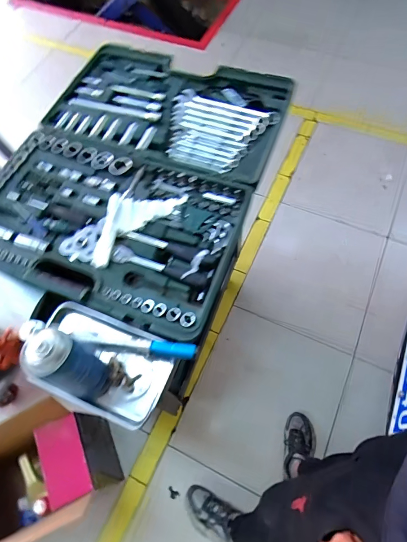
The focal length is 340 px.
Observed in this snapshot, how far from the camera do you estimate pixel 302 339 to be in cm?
143.1

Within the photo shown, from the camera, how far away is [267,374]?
4.547 ft

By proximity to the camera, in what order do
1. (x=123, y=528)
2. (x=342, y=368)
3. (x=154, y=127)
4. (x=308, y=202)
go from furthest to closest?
(x=308, y=202), (x=342, y=368), (x=123, y=528), (x=154, y=127)

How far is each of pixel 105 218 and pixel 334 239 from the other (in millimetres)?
1231

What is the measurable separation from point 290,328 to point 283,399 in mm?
291

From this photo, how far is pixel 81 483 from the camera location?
981 mm

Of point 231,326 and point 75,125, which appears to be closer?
point 75,125

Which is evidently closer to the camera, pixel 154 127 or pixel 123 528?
pixel 154 127

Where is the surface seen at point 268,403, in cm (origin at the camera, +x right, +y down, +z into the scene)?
(25.9, 52.9, 135.4)

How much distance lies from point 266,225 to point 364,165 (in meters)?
0.605

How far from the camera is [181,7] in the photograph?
5.940 ft

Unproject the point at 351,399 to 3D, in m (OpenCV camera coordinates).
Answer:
(0.593, 0.512, 1.353)

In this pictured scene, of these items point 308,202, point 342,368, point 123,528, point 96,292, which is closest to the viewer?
point 96,292

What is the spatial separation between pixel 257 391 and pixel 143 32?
173.3 cm

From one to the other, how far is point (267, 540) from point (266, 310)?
2.954 ft

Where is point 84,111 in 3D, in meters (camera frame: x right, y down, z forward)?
(-0.274, -0.368, 0.781)

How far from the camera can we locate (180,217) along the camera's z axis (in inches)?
26.65

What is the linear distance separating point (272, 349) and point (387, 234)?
77.1 cm

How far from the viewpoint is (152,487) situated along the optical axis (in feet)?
3.989

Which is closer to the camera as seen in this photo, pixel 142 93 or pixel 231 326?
pixel 142 93

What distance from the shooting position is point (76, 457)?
1006 mm

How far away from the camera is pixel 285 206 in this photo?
170.1 centimetres

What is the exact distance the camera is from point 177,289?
60.6 centimetres
